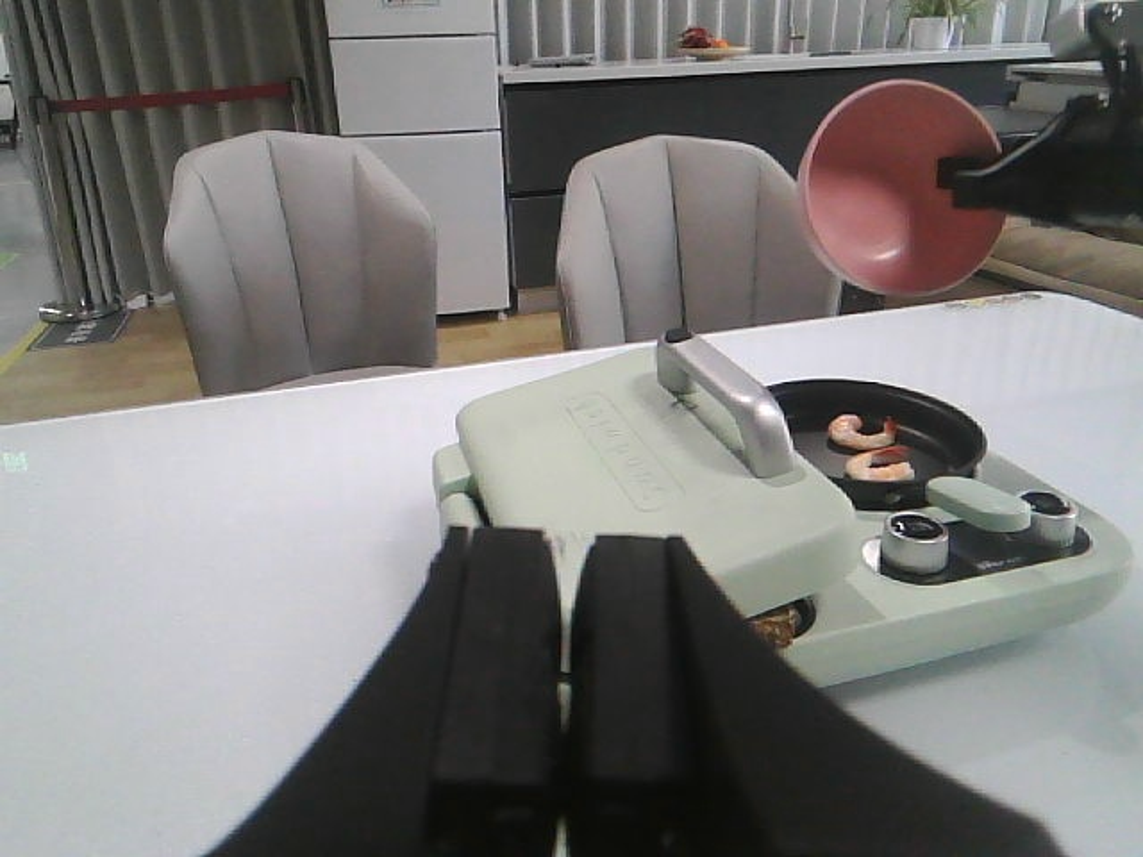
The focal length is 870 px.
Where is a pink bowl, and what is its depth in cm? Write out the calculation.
Location: (886, 231)
Opposite edges: (901, 81), (901, 293)
Apparent size = 293 − 81 = 212 px
Real size ≈ 13.0 cm
Depth = focal length × real size / apparent size = 870 × 13.0 / 212 = 53.3 cm
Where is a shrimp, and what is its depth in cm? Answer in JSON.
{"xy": [879, 465], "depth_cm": 58.4}
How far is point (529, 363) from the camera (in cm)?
94.2
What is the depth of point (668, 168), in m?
1.48
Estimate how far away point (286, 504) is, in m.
0.68
